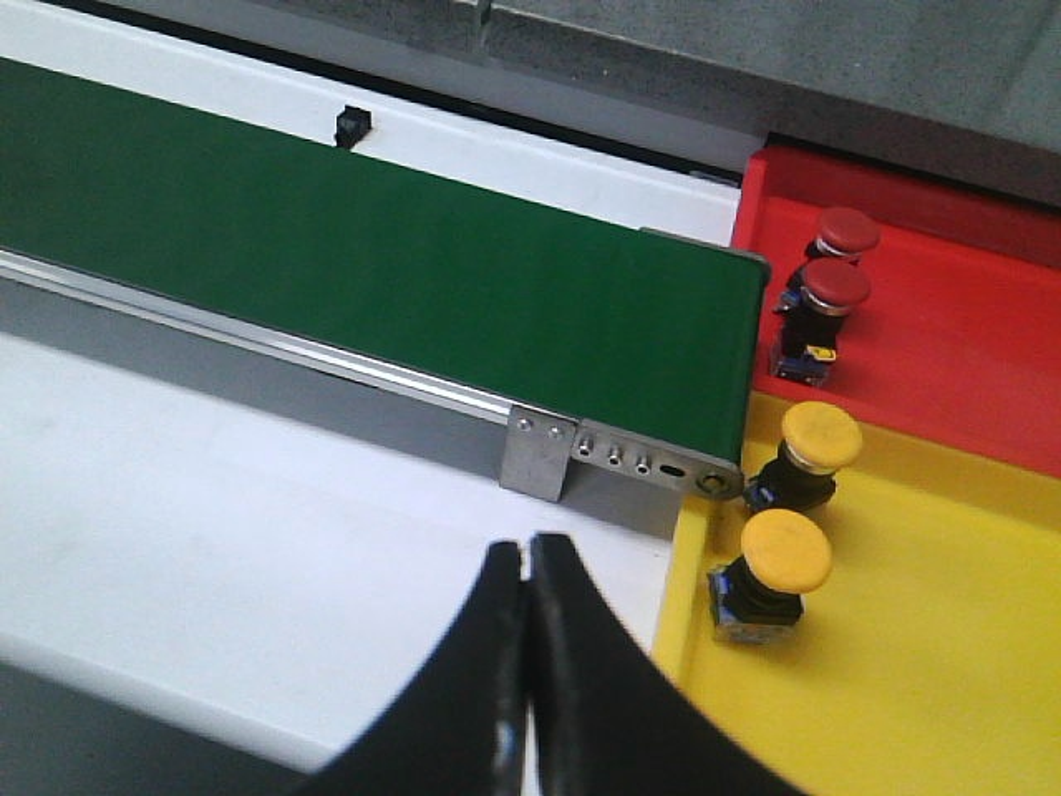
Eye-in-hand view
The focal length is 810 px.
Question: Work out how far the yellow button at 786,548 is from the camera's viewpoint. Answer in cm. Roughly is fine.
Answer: 34cm

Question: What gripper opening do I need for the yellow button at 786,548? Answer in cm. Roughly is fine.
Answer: 4cm

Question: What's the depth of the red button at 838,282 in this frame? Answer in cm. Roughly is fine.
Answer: 46cm

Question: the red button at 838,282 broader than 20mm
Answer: yep

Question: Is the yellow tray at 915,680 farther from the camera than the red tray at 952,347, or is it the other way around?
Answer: the red tray

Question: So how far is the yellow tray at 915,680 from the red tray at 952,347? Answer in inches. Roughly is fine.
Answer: 10in

